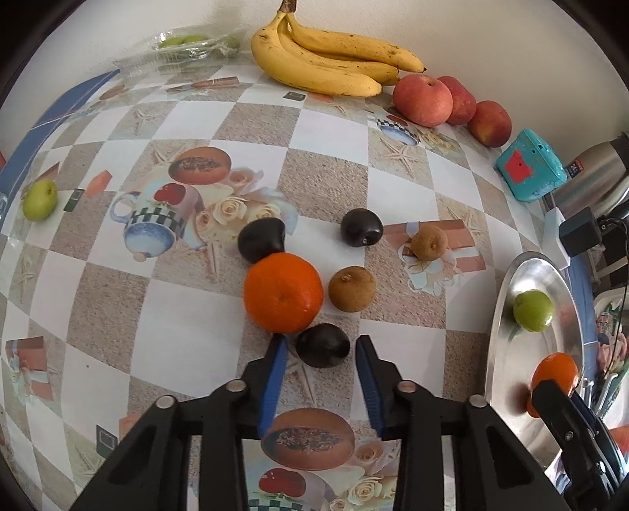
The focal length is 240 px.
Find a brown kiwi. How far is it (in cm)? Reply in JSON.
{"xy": [352, 284], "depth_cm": 12.4}
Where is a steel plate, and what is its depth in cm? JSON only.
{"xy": [516, 350], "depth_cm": 16.0}
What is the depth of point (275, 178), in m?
0.16
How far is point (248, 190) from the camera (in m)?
0.16
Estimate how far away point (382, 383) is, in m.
0.08
